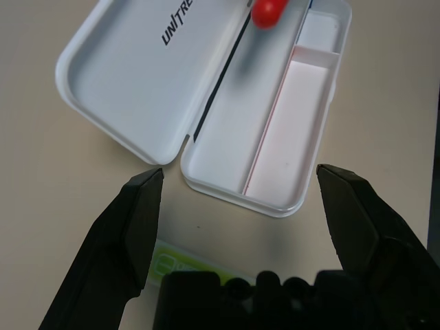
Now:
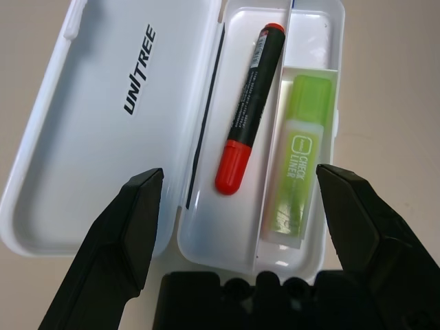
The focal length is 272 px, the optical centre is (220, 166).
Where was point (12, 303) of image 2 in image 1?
[23, 197]
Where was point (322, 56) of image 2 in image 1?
[328, 46]
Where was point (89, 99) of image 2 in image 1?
[139, 15]
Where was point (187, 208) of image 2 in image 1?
[194, 140]
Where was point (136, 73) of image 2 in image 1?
[176, 16]
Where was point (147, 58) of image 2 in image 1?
[187, 9]
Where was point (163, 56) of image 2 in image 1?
[200, 13]
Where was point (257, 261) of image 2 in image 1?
[248, 190]
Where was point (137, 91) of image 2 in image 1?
[174, 30]
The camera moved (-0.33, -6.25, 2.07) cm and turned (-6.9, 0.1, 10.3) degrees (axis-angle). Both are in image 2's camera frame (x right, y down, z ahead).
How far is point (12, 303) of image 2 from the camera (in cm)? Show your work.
Match in image 1: (23, 197)
Lens distortion: small
Corrected for the turn = (23, 197) rotated by (6.9, -0.1, -10.3) degrees = (31, 199)
Shift in y = 199 - 303 = -104 px
Pixels from centre = 199 - 166 = 33 px
Depth = (focal length * move down - pixels from centre * move ahead) / shift = (272 * (-6.25) - 33 * 2.07) / (-104) = (-1700 - 68.31) / (-104) = -1768.31 / (-104) = 17.0 cm
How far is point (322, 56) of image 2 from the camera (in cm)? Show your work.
Match in image 1: (328, 46)
Lens distortion: small
Corrected for the turn = (328, 46) rotated by (6.9, -0.1, -10.3) degrees = (307, -14)
Shift in y = -14 - 56 = -70 px
Pixels from centre = -14 - 166 = -180 px
Depth = (focal length * move down - pixels from centre * move ahead) / shift = (272 * (-6.25) - (-180) * 2.07) / (-70) = (-1700 - (-372.6)) / (-70) = -1327.4 / (-70) = 19.0 cm
